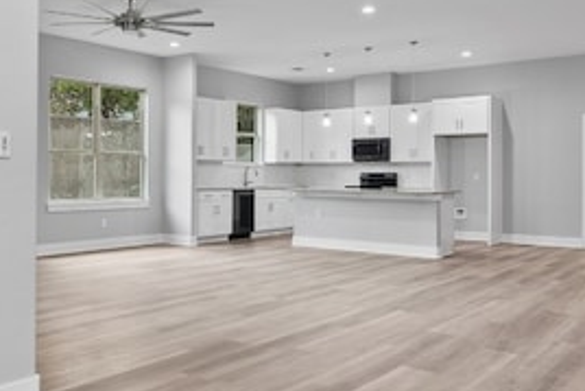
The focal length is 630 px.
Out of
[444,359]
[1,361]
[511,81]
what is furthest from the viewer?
[511,81]

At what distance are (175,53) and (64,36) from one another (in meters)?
1.84

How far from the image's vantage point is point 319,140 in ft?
38.2

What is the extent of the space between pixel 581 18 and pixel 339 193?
3.57 metres

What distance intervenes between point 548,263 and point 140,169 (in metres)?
5.78

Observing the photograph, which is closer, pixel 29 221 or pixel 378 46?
pixel 29 221

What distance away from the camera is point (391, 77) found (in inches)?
444

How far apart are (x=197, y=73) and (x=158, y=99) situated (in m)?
0.91

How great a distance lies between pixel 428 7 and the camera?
698 centimetres

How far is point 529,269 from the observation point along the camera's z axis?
7343mm

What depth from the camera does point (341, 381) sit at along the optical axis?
3.35 meters

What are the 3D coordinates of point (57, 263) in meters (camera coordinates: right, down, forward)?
(-2.87, 0.82, 7.52)

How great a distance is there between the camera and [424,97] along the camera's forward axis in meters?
11.1

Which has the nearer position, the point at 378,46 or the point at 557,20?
the point at 557,20

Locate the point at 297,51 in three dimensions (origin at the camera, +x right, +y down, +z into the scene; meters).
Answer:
(0.05, -2.15, 9.37)

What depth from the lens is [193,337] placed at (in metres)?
4.14

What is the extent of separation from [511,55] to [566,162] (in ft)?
5.81

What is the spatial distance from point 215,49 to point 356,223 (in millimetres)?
3243

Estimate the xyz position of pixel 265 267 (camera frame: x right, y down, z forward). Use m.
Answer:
(-0.34, 0.82, 7.31)

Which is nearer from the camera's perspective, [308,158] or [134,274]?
[134,274]

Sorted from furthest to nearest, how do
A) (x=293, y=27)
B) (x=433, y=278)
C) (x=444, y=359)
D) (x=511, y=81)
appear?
(x=511, y=81) → (x=293, y=27) → (x=433, y=278) → (x=444, y=359)

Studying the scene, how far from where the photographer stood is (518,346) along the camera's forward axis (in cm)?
412

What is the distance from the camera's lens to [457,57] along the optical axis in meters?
9.94
